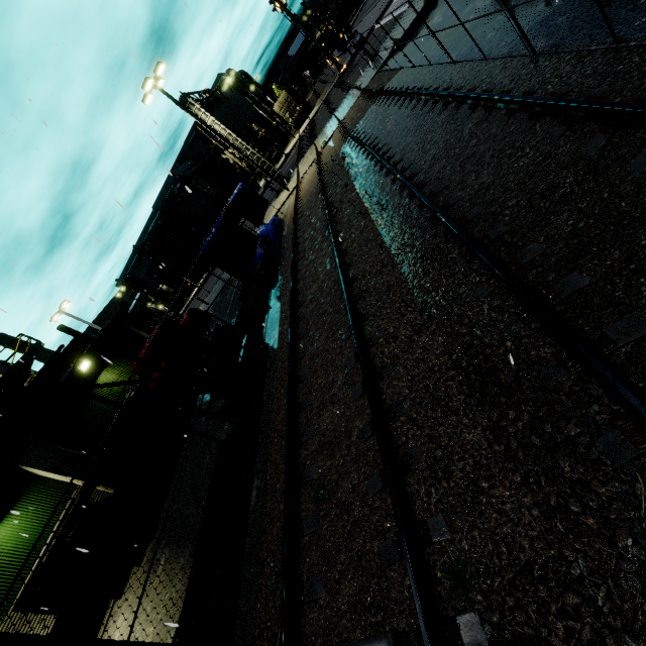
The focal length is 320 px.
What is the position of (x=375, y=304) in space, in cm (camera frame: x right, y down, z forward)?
(103, -36, 626)

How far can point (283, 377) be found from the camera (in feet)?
26.7

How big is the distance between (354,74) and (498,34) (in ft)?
79.7

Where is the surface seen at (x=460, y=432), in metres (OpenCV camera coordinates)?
(1.55, 1.23, 3.63)

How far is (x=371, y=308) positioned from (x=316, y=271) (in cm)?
408

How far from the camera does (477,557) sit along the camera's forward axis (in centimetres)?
287

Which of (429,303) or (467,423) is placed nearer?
(467,423)

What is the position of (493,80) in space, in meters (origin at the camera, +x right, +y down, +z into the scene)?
(3.65, -5.21, 6.94)

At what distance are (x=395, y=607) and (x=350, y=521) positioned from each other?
1.06 m

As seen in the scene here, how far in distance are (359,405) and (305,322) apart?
3879 millimetres

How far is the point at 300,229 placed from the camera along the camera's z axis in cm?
1432

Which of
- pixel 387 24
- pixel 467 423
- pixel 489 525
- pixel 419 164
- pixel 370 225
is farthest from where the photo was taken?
pixel 387 24

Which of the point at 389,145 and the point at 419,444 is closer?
the point at 419,444

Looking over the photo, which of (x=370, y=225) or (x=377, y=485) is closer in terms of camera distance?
(x=377, y=485)

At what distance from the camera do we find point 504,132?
5.66 metres

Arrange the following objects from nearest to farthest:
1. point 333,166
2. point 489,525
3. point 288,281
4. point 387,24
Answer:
point 489,525
point 288,281
point 333,166
point 387,24

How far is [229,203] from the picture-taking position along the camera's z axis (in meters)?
16.3

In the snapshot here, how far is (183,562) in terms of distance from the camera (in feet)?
25.6

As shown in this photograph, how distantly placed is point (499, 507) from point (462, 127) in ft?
23.8

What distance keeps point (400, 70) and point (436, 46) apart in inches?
110

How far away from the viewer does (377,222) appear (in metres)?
8.38

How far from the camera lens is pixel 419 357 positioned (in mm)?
4703

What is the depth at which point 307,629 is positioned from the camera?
3.88 m
